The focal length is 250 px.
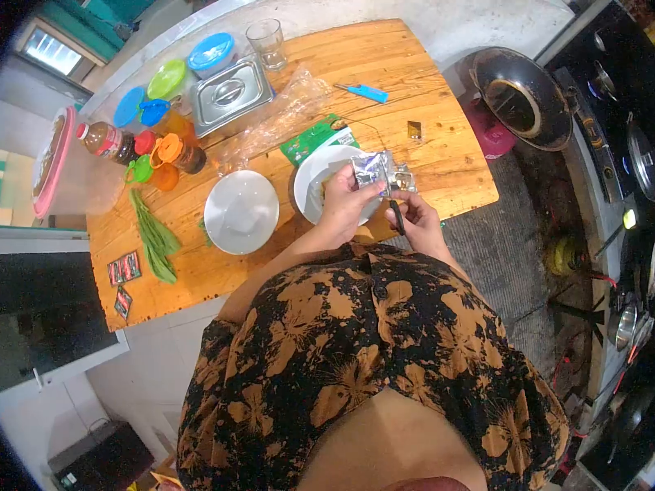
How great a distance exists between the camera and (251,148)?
49.1 centimetres

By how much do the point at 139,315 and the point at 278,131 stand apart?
1.962 feet

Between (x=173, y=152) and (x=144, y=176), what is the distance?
0.101m

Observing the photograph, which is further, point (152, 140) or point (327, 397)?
point (152, 140)

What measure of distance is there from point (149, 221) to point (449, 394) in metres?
0.679

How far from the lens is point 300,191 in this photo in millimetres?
455

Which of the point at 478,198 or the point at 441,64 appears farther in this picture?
the point at 441,64

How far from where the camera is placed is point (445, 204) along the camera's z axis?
0.480 m

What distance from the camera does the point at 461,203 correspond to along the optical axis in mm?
475

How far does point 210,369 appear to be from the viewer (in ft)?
0.754

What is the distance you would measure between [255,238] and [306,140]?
0.705 feet

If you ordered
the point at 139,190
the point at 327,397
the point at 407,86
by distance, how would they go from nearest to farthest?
the point at 327,397 → the point at 407,86 → the point at 139,190

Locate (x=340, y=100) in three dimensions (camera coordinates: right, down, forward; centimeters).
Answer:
(2.5, -32.6, 50.1)

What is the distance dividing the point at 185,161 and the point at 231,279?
276 millimetres

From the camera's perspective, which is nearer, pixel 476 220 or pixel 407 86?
pixel 407 86

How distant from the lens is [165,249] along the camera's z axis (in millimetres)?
530

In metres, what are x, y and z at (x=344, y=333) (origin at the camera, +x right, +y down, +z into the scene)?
(0.014, 0.077, 0.211)

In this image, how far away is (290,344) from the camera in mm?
203

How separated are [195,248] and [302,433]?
0.489 metres

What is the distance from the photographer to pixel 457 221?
125.0 centimetres

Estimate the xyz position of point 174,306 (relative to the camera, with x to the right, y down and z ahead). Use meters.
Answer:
(-0.382, 0.147, 0.529)

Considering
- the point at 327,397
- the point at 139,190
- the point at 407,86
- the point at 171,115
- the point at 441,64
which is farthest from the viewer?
the point at 441,64

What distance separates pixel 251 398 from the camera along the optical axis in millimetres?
177
